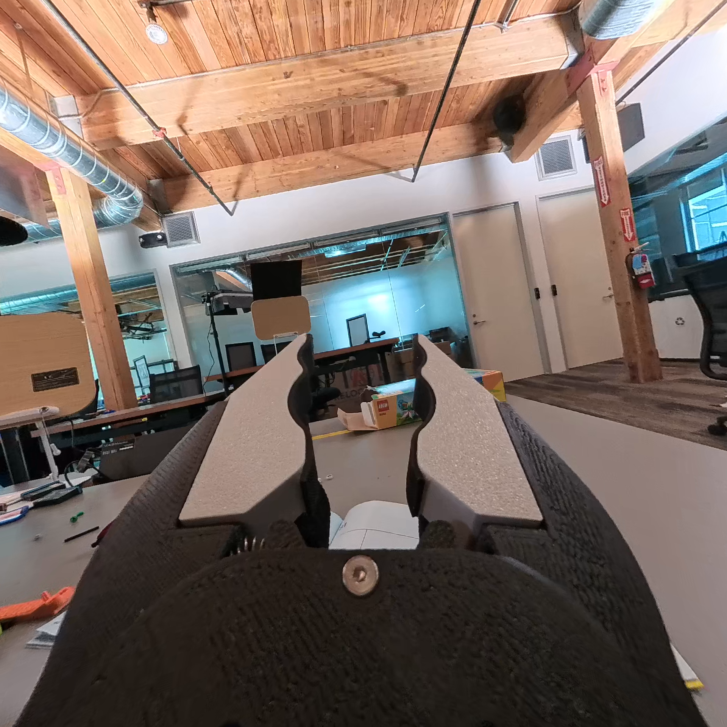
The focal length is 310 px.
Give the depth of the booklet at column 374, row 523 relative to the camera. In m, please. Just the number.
0.25

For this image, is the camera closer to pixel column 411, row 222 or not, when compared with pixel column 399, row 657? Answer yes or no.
no

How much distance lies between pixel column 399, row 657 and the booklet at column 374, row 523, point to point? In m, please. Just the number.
0.22

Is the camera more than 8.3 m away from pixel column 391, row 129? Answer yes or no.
no

